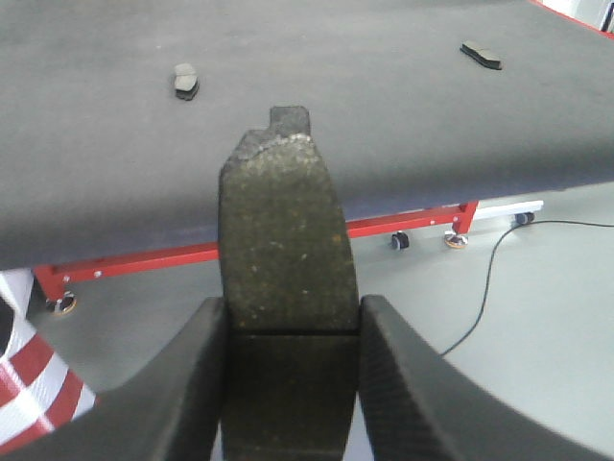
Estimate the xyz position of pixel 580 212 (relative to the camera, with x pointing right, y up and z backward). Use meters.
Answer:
(1.076, -0.005, -1.775)

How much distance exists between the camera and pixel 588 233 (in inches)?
66.34

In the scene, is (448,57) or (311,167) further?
(448,57)

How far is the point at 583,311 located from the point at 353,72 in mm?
1128

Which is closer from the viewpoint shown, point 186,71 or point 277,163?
point 277,163

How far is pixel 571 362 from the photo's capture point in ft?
4.224

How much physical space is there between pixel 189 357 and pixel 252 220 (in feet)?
0.124

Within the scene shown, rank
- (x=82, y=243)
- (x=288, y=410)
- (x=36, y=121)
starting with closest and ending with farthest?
(x=288, y=410) → (x=82, y=243) → (x=36, y=121)

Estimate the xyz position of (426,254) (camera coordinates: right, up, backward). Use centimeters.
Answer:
(45.7, -14.6, -161.9)

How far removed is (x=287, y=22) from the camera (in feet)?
3.197

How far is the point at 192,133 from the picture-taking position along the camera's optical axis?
0.625 metres

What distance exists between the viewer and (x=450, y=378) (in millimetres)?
81

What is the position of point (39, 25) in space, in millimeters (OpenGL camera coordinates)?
(-496, 365, -936)

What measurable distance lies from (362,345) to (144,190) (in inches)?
18.48

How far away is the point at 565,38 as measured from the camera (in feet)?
3.028

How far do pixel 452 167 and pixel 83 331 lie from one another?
1205 millimetres

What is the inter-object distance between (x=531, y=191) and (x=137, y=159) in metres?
0.498

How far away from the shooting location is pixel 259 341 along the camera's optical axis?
4.34 inches

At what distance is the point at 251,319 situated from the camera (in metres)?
0.112

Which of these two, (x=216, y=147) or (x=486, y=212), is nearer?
(x=216, y=147)

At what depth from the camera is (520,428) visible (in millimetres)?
68

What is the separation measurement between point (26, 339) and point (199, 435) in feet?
2.630

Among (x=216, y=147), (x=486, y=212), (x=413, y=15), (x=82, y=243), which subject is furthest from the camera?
(x=486, y=212)
